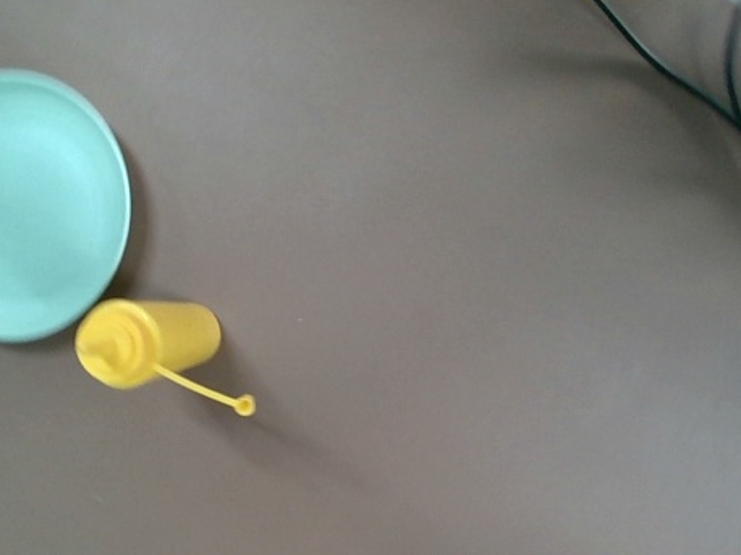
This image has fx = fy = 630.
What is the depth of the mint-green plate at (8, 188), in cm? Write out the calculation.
Actual size: about 20.2 cm
Edges: (9, 70), (9, 340)
Size in the image = 340 - 70 = 270 px
Distance = focal length * actual size / size in the image = 630 * 20.2 / 270 = 47.1 cm
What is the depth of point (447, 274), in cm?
45.0
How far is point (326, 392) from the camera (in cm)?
46.8
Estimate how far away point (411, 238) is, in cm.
45.3
